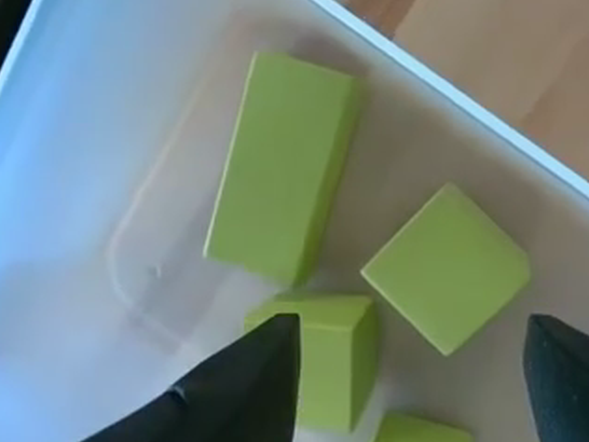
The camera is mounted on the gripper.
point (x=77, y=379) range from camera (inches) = 7
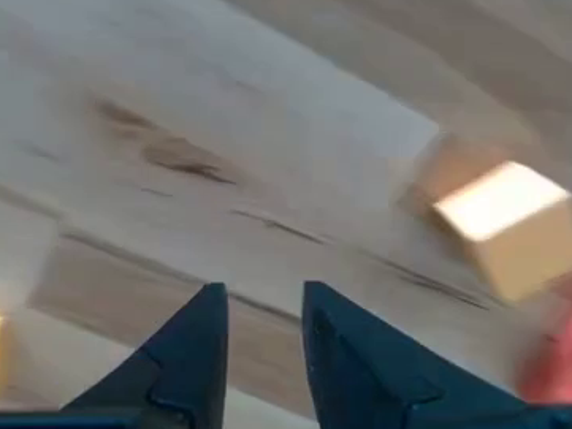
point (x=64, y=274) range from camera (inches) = 7
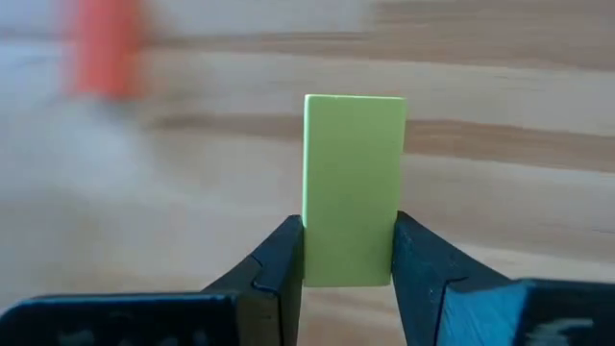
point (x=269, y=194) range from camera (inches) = 7
